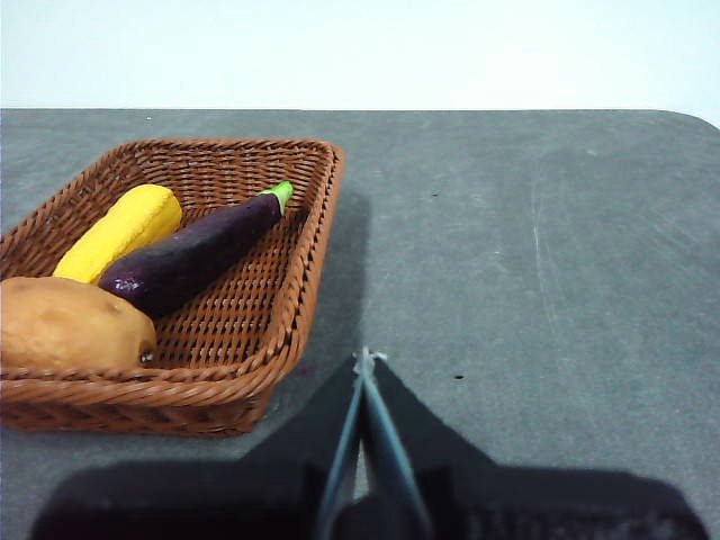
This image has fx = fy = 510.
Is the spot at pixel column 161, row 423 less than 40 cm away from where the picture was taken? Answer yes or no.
Yes
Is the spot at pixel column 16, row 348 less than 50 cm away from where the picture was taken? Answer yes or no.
Yes
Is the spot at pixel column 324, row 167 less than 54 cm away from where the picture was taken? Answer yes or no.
Yes
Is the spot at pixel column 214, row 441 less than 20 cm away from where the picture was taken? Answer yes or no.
No
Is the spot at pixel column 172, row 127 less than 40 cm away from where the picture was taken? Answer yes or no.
No
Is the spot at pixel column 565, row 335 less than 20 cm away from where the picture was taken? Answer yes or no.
No
